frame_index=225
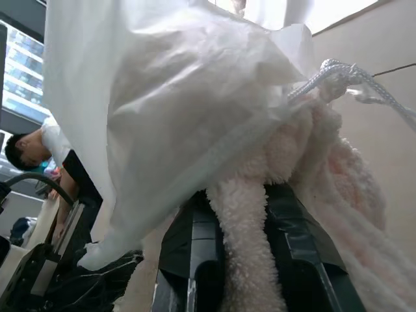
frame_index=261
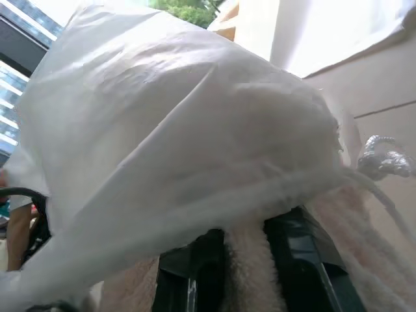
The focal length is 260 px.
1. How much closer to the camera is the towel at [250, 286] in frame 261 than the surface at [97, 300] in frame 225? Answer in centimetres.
8.8 centimeters
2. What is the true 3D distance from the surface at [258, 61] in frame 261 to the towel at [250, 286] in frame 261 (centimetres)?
6.7 centimeters
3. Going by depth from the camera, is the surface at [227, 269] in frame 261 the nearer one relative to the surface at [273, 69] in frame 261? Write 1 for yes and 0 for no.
1
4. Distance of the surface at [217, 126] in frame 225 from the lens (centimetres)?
6.9 centimeters
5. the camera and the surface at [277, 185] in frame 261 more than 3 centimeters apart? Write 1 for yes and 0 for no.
1
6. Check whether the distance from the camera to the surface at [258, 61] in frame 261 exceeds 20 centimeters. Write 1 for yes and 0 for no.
0
